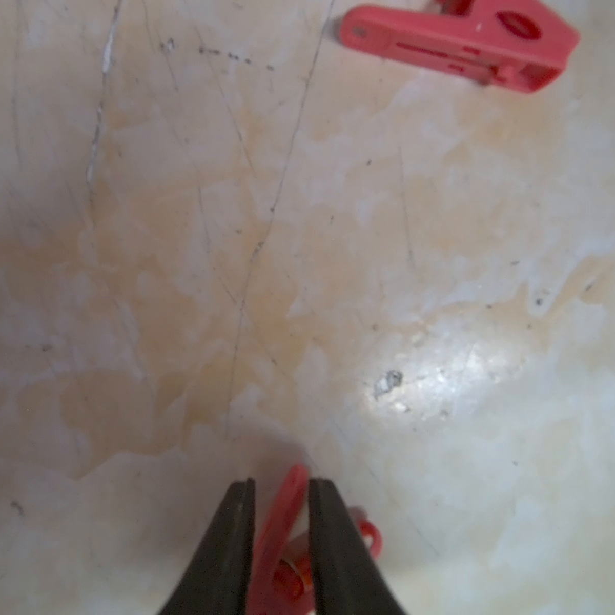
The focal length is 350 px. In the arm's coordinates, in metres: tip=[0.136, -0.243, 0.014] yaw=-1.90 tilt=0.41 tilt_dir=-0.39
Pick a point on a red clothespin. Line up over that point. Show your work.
Red clothespin: at (282, 511)
Spot straight below the gripper: (277, 489)
Offset right in the image ≈ 0.001 m
Offset up in the image ≈ -0.006 m
Image right, in the arm's axes = (cos(yaw), sin(yaw)) = (cos(-1.90), sin(-1.90)) = (-0.323, -0.946)
Image up, in the arm's axes = (-sin(yaw), cos(yaw)) = (0.946, -0.323)
Move = offset right × image right + offset up × image up = 0.001 × (-0.323, -0.946) + (-0.006) × (0.946, -0.323) = (-0.006, 0.001) m
New position = tip + move = (0.136, -0.243) + (-0.006, 0.001) = (0.130, -0.242) m
Length of the move = √((-0.006)² + 0.001²) = 0.006 m
Lined up to begin with (within 0.02 m)? 0.006 < 0.02, so yes
